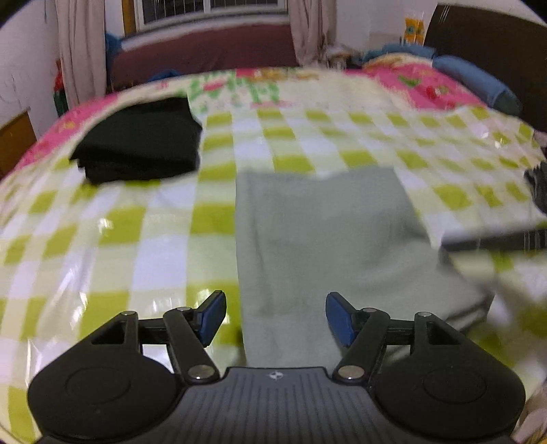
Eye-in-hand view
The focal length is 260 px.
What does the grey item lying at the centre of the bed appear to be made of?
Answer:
Soft fabric
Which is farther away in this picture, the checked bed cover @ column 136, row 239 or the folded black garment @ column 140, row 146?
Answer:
the folded black garment
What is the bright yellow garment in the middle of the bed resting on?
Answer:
The garment in the middle is grey rather than bright yellow, and it rests on a patterned bed cover.
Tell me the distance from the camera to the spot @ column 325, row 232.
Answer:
about 21.4 centimetres
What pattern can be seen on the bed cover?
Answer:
The bed cover has a pattern of large pale squares separated by lighter bands with small motifs.
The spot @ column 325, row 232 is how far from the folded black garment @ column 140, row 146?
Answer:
about 29.7 centimetres
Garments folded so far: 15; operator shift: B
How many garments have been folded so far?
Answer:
15 garments
